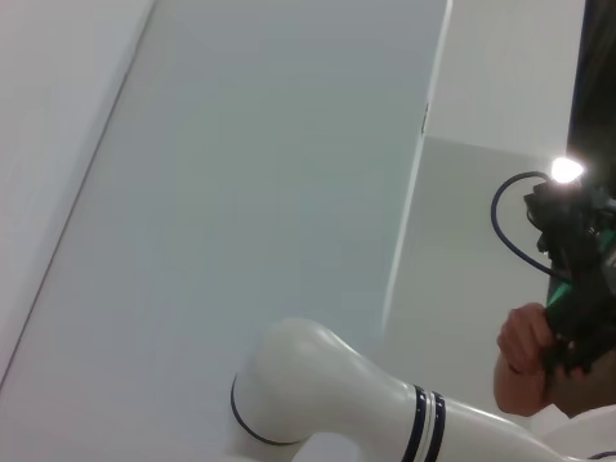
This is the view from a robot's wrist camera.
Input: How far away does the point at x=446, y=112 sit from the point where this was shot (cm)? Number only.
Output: 215.0
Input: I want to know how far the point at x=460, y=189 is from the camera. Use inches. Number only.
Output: 81.2
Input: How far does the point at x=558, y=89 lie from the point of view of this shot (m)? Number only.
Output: 2.157
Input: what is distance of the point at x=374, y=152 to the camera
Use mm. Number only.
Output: 953
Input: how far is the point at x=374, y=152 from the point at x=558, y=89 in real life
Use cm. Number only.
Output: 137.8
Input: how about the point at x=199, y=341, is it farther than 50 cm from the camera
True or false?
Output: True
